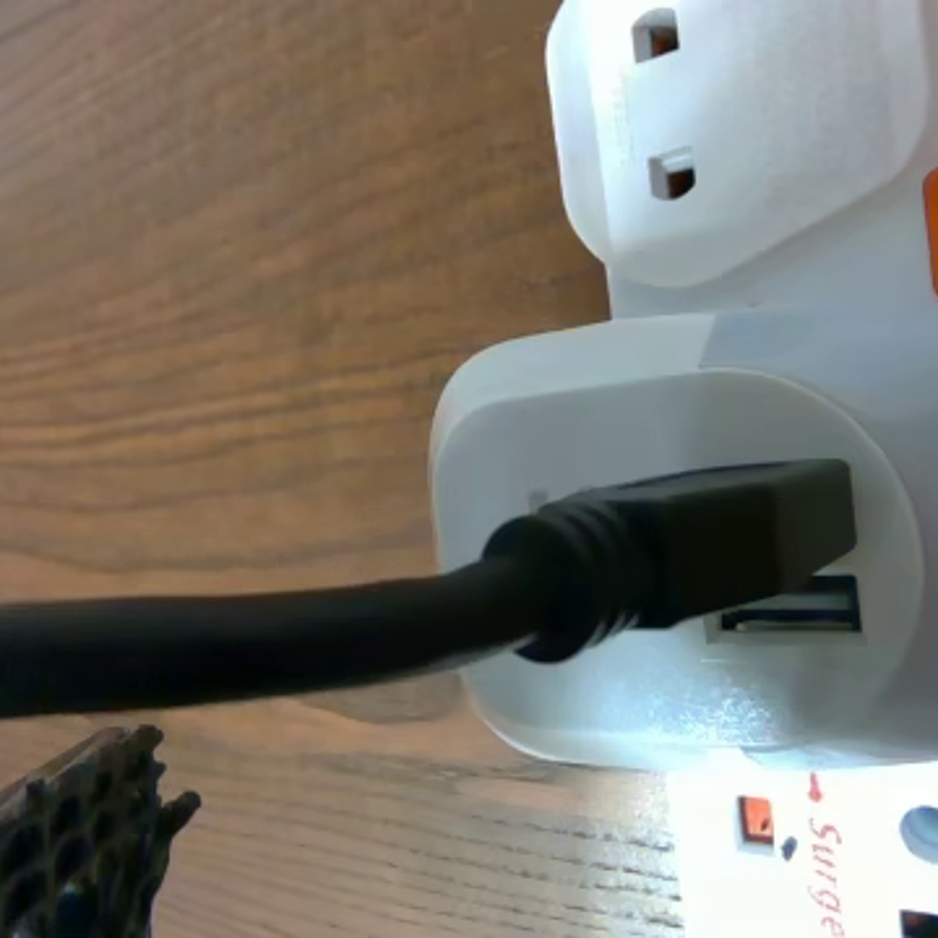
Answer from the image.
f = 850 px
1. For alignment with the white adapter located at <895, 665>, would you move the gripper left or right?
right
